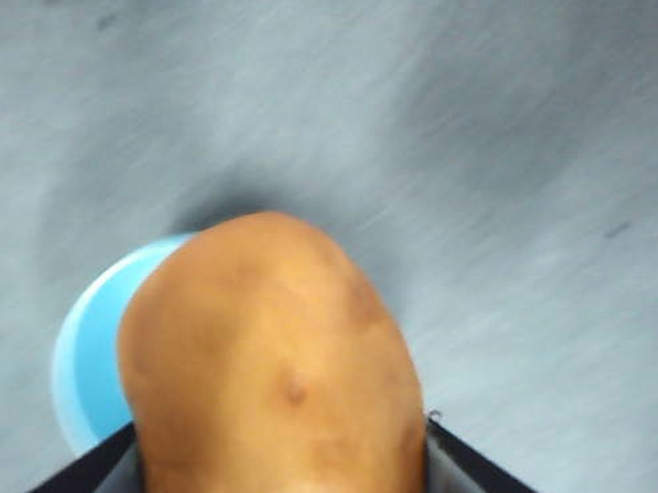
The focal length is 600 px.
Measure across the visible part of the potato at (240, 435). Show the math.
True size ≈ 5.4 cm
Opposite edges: (142, 455), (421, 401)
Apparent size = sqrt((421 - 142)^2 + (455 - 401)^2) = 284 px
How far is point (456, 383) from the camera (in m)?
0.302
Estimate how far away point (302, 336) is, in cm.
10.2
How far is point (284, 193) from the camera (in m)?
0.283
